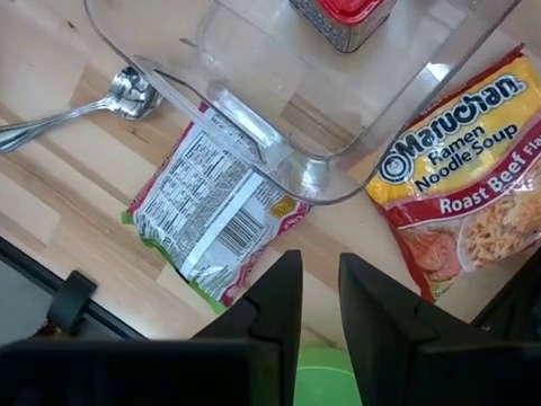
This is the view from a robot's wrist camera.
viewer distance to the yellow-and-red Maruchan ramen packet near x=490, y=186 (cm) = 22.5
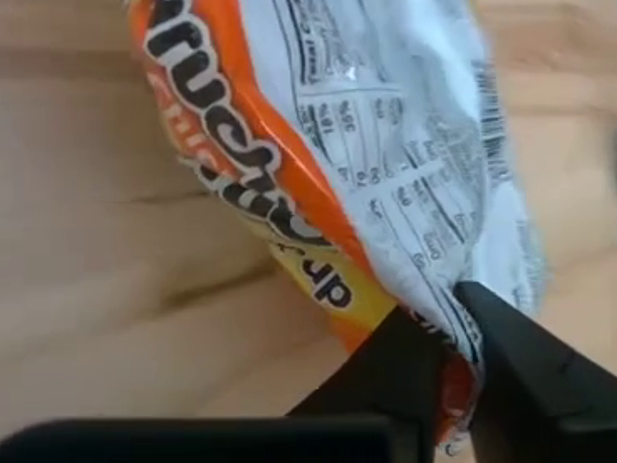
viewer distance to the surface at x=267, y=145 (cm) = 8.3
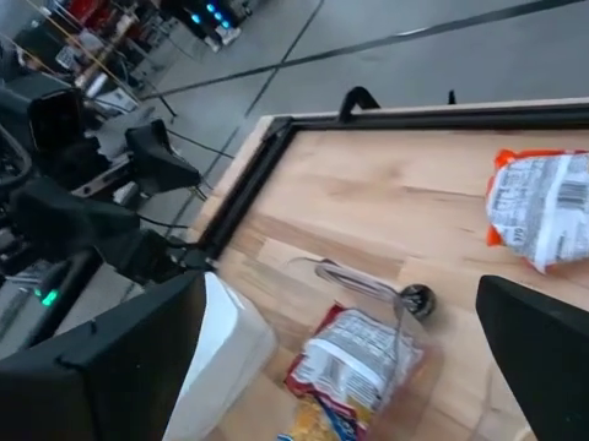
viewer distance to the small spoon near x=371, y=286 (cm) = 48.3
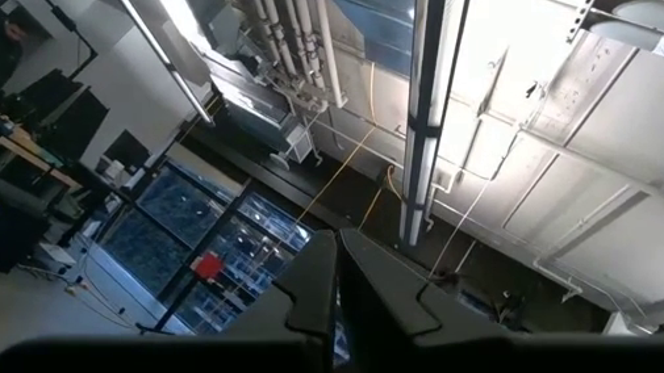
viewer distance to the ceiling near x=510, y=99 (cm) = 263.0
